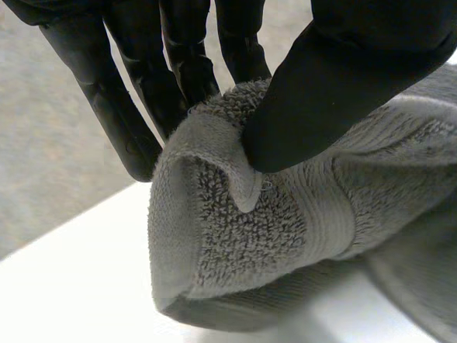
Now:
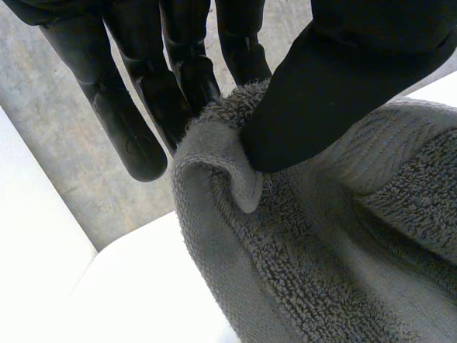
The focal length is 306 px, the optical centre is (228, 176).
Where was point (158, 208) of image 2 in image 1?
[46, 223]
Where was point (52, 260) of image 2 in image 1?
out of view
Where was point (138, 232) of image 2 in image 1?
[26, 248]
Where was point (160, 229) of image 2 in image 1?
[47, 243]
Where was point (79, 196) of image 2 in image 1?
out of view
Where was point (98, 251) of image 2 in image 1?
out of view
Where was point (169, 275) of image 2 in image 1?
[44, 285]
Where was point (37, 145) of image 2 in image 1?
out of view
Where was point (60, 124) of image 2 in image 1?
out of view
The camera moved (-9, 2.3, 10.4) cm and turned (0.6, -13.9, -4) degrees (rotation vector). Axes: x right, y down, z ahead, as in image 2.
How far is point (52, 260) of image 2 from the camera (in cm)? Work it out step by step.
Match in image 1: out of view, so can't triangulate
Depth by eye ≈ 48.9 cm
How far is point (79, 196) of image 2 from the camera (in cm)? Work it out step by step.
Match in image 1: out of view, so can't triangulate
Depth by eye ≈ 62.2 cm
